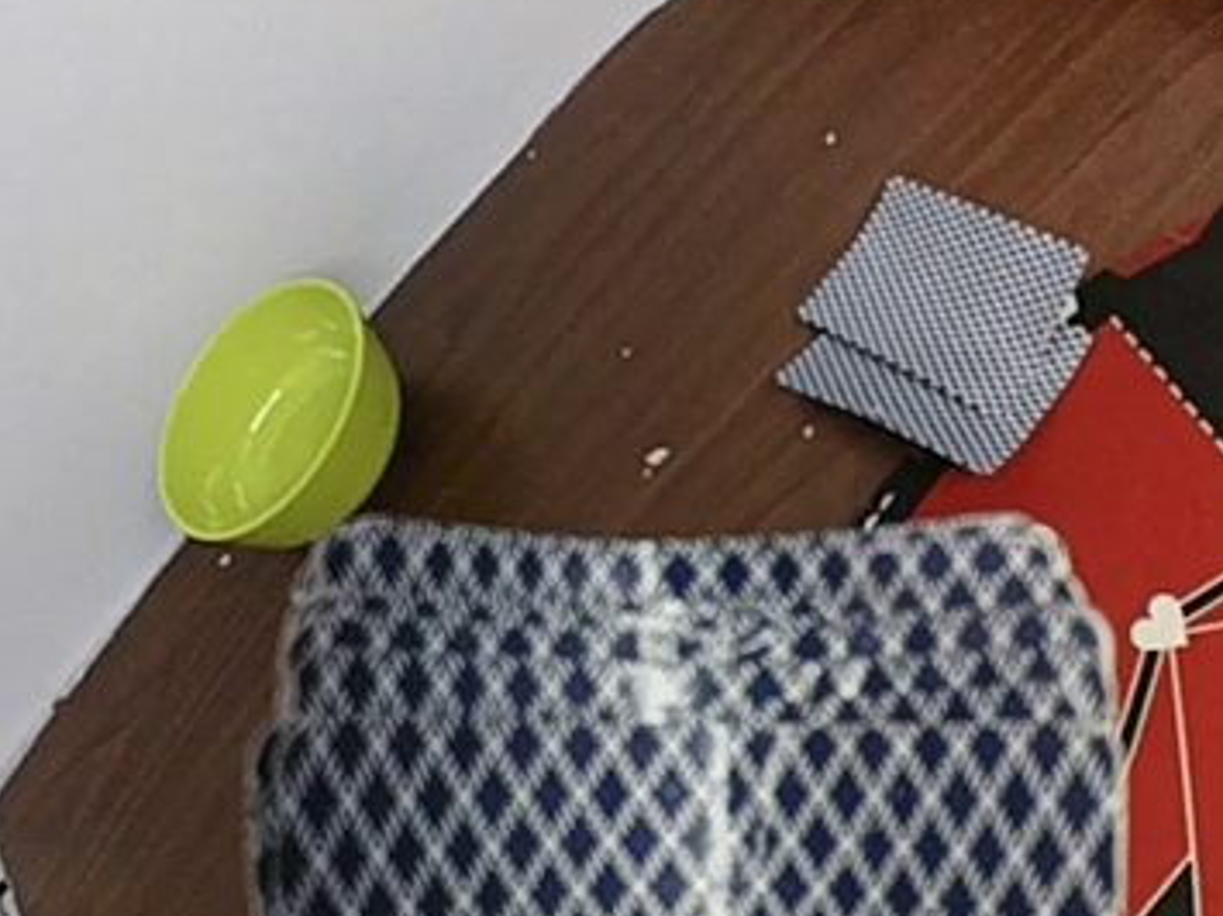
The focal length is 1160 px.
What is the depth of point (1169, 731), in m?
0.28
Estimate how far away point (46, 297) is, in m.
0.42
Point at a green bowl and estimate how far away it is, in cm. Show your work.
Position in the image: (284, 428)
Opposite edges: (215, 541), (355, 308)
Size in the image = sqrt((355 - 215)^2 + (541 - 308)^2) = 272 px
Actual size: about 10.8 cm
Distance from the camera = focal length * actual size / size in the image = 1160 * 10.8 / 272 = 46.1 cm
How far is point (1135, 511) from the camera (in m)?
0.31
